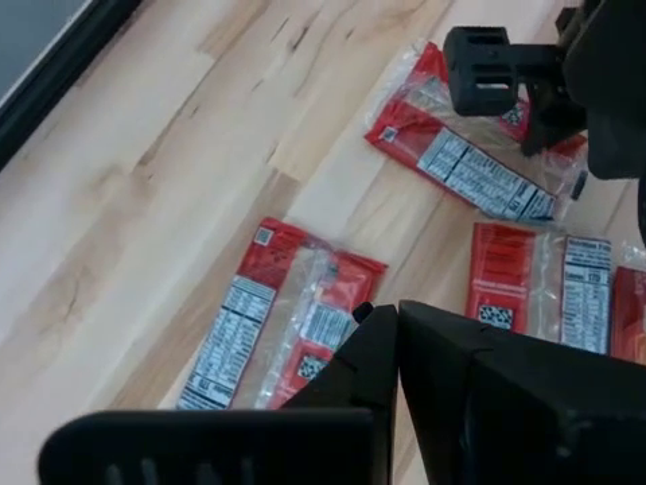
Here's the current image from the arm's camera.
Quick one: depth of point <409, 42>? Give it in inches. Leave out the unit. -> 15.0
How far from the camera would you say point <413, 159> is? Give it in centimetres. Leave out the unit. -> 35.3
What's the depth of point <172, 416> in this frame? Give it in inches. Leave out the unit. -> 1.4
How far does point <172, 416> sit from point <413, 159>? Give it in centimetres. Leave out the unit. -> 33.8
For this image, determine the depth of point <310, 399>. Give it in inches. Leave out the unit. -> 2.4
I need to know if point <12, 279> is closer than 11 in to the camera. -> no
